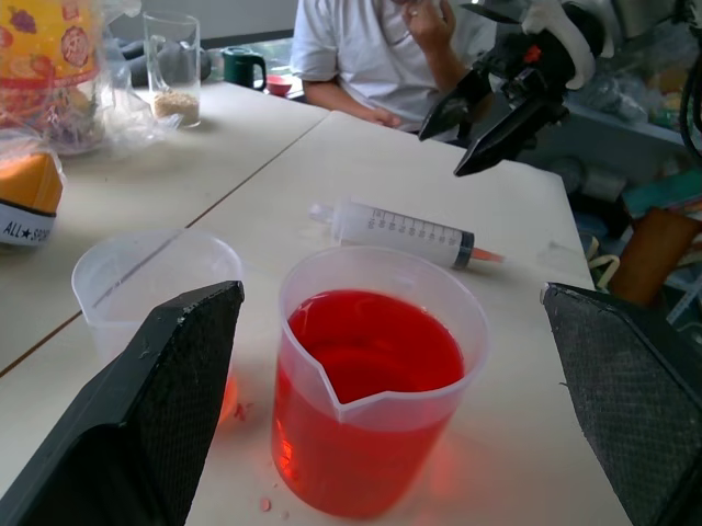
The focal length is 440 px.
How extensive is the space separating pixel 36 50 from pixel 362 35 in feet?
2.48

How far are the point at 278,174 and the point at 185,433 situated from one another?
461 mm

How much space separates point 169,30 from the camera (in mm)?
515

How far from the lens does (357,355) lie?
0.796ft

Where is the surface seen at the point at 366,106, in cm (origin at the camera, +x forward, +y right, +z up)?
(103.1, 3.9, 37.5)

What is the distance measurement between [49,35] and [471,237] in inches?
16.38

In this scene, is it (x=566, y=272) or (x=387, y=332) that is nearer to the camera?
(x=387, y=332)

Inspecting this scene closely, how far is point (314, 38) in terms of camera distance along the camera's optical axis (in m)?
1.00

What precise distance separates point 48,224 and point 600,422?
1.185ft

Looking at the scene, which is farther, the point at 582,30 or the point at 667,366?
the point at 582,30

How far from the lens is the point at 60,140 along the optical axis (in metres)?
0.42

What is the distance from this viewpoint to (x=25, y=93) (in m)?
0.39

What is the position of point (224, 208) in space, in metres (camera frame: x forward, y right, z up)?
(0.427, -0.124, 0.054)

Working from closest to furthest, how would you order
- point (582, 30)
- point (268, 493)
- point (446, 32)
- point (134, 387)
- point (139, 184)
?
point (134, 387), point (268, 493), point (582, 30), point (139, 184), point (446, 32)

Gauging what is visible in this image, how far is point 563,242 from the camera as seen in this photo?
496 mm

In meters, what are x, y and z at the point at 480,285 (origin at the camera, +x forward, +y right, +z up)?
(0.399, 0.120, -0.020)

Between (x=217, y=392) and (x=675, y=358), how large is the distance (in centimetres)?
7.7

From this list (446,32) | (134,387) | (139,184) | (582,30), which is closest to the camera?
(134,387)

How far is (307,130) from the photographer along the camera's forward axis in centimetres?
64.6

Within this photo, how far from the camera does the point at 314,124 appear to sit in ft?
2.21

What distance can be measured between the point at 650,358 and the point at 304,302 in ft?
0.54

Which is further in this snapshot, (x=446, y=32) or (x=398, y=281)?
(x=446, y=32)

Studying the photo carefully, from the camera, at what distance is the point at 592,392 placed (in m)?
0.08
